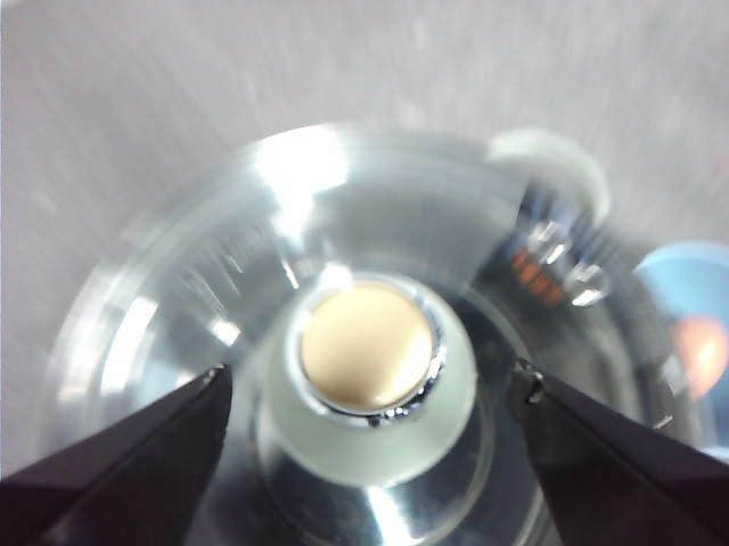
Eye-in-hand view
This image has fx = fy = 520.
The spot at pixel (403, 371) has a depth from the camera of 14.6 cm.
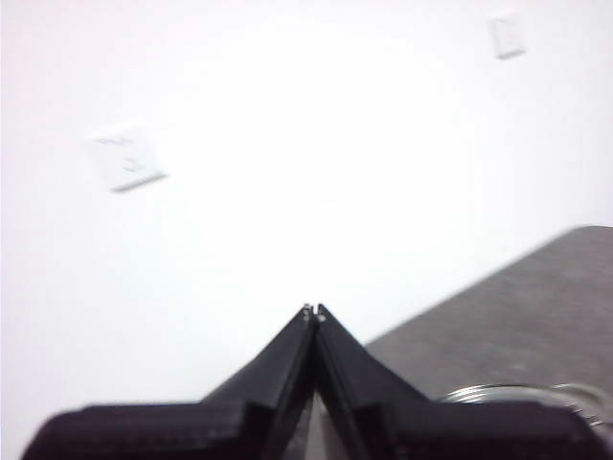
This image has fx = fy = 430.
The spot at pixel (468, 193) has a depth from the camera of 99.7 cm.
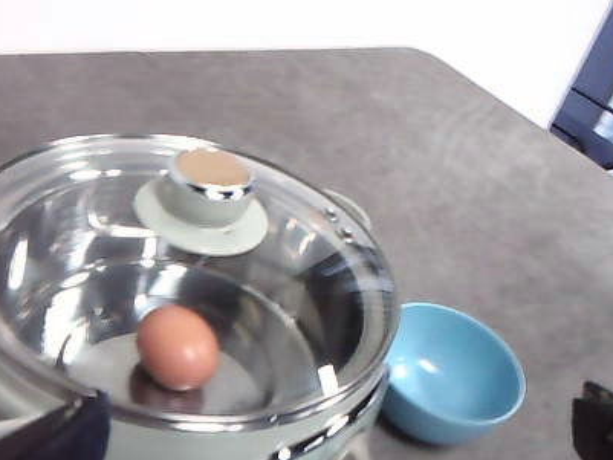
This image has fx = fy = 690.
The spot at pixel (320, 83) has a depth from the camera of 97.7 cm.
